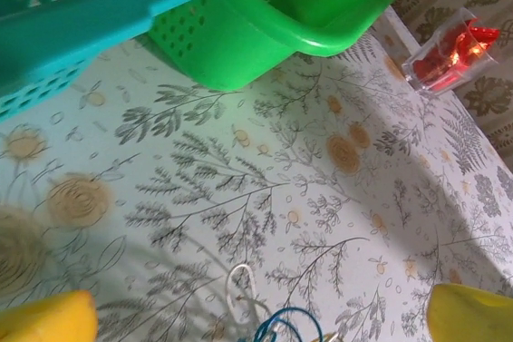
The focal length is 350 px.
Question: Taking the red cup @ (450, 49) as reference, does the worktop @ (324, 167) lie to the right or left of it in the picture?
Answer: left

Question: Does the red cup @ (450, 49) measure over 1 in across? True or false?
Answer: True

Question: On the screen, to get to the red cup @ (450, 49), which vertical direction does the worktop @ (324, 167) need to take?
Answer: up

